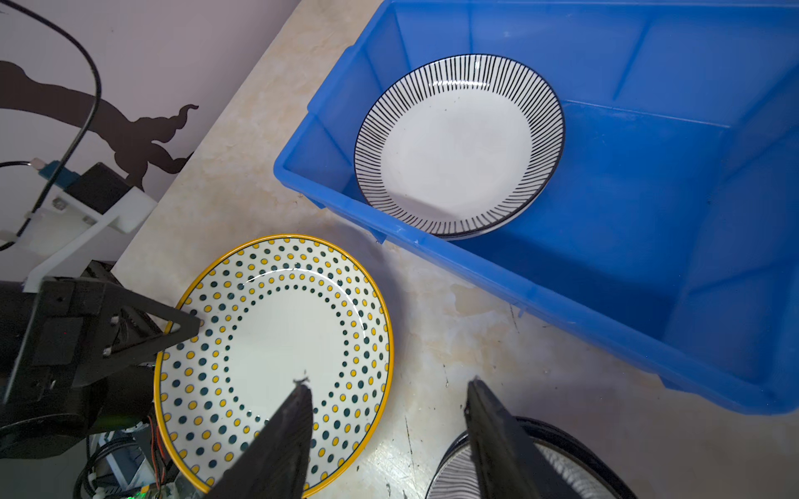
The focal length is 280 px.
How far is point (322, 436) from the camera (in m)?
0.238
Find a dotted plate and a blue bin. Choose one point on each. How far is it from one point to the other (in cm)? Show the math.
Dotted plate: pixel (287, 302), depth ≈ 28.8 cm
Blue bin: pixel (647, 255), depth ≈ 23.0 cm
Gap across the image ≈ 32.1 cm
Depth gap = 28.8 - 23.0 = 5.8 cm
Distance = √(gap across the image² + depth gap²) = √(32.1² + 5.8²) = 32.6 cm
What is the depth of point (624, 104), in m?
0.274
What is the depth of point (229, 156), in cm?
48.1
